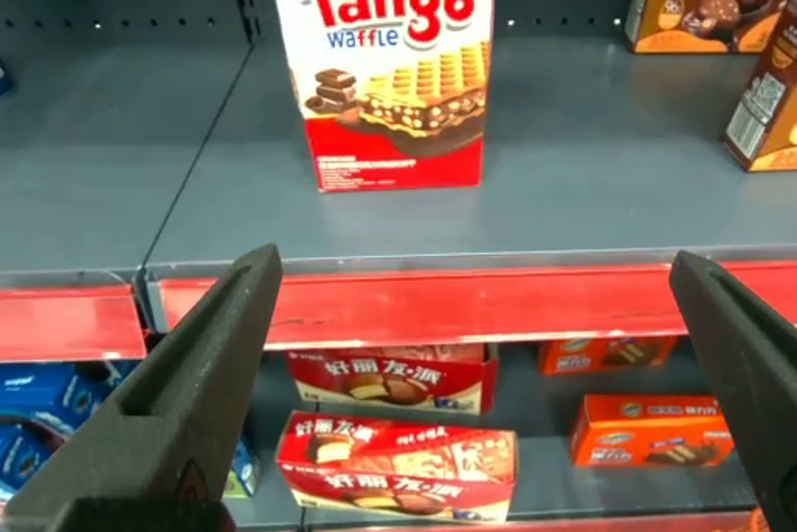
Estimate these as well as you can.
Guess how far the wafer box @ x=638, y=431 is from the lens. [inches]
Roughly 21.1 in from the viewpoint.
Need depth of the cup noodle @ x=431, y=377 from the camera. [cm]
I'd estimate 57.4 cm.
